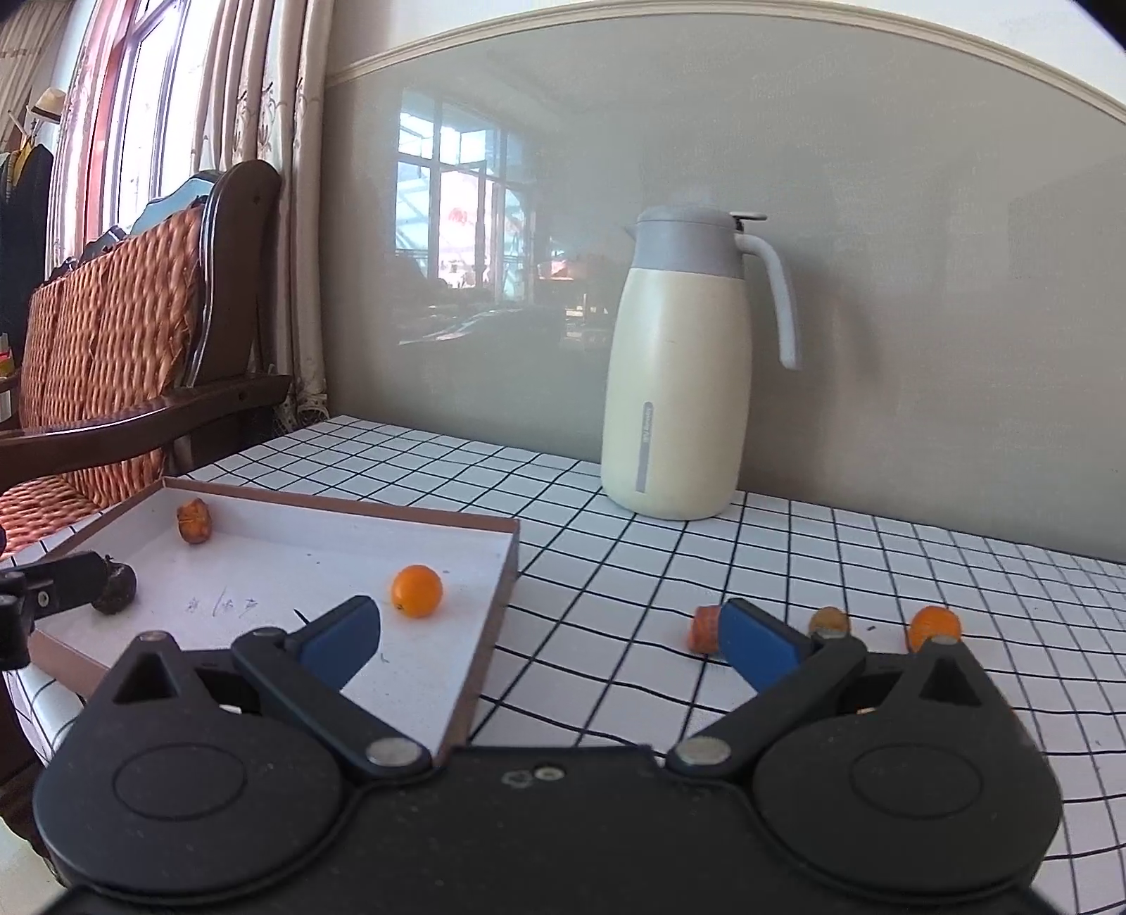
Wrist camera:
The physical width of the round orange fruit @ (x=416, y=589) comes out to 3.1 cm.
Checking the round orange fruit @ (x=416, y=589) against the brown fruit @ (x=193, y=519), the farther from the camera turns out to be the brown fruit.
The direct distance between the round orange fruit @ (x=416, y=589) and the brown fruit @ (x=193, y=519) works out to 21.7 cm.
